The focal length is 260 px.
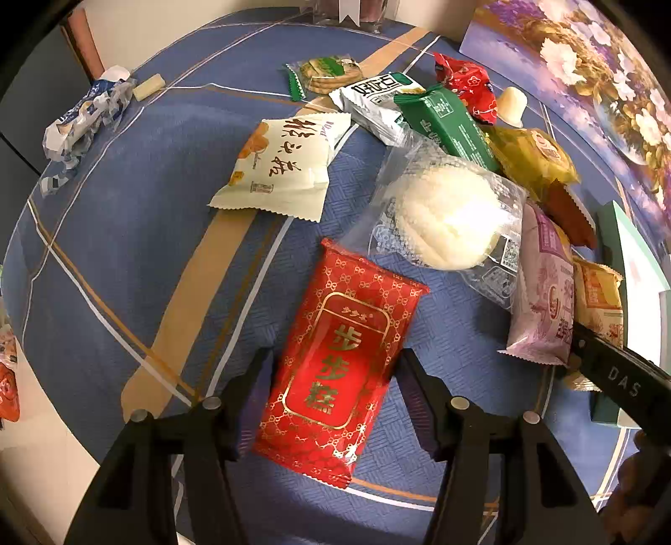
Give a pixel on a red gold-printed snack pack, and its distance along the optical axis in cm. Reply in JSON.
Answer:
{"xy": [342, 356], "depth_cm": 11.1}

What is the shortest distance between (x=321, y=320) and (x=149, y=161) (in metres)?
0.182

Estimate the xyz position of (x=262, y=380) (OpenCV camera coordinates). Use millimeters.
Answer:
(-29, 37, 95)

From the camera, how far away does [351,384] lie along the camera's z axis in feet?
0.350

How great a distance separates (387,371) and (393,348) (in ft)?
0.035

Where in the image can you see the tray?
(629, 251)

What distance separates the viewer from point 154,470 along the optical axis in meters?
0.043

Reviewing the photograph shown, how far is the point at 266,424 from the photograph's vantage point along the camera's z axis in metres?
0.101

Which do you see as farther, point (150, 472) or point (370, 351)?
point (370, 351)

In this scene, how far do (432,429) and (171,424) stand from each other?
0.269ft

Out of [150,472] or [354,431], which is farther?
[354,431]

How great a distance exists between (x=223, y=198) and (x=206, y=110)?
0.368 feet

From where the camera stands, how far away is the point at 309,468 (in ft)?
0.309

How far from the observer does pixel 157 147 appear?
0.149 metres

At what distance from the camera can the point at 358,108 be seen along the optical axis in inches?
6.56

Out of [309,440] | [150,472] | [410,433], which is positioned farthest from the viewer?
[410,433]

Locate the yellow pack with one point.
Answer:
(597, 293)

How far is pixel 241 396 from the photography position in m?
0.079

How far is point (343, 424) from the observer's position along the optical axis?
0.101 m

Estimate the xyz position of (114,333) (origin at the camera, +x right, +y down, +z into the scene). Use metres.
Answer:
(-0.136, 0.029, 0.114)
